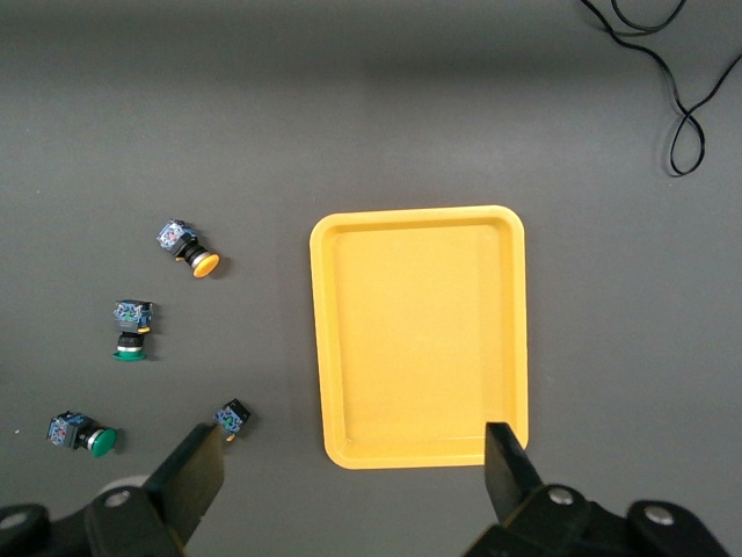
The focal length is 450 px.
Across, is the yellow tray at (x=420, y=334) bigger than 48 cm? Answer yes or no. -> no
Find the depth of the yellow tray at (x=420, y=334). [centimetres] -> 59.5
